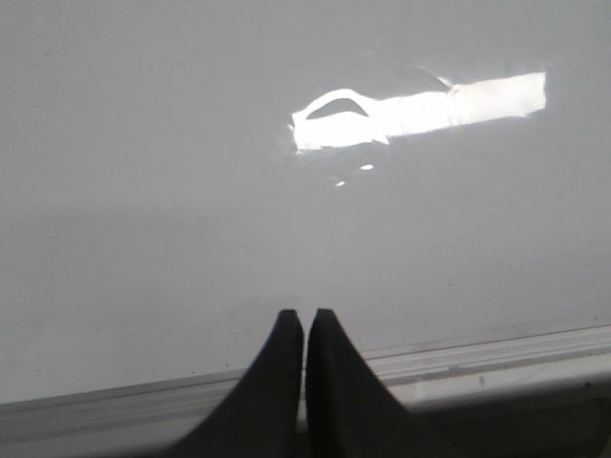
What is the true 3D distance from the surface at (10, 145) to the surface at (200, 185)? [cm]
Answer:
I get 6.5 cm.
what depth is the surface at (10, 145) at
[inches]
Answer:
Somewhere near 6.3 in.
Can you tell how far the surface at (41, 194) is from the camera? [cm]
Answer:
Depth: 15.7 cm.
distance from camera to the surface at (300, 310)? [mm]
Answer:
Maybe 152 mm.
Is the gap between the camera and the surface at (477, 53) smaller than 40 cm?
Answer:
Yes
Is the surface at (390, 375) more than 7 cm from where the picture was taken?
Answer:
Yes
